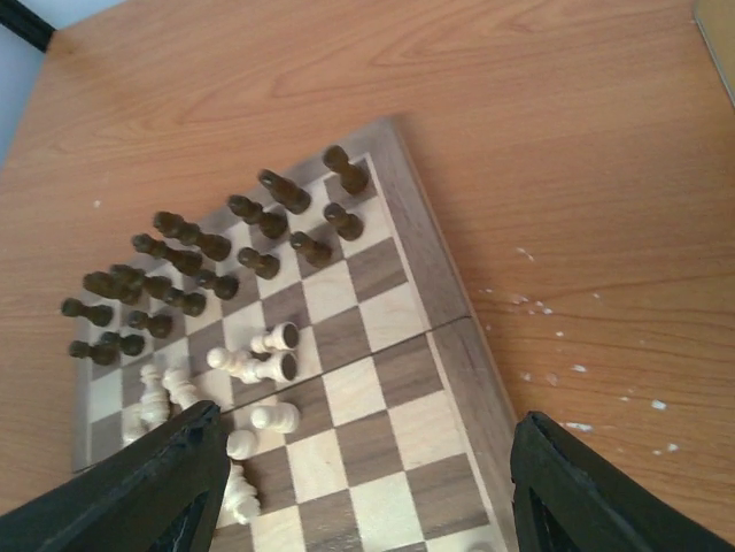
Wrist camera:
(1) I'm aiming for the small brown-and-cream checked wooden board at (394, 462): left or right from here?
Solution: right
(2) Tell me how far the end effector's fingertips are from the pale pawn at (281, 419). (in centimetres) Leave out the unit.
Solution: 15.0
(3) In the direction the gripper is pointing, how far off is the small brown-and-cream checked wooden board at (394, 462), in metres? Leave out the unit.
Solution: 0.078
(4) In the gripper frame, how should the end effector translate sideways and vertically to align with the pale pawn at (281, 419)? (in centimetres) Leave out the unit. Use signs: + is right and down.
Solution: -4.7, 10.1
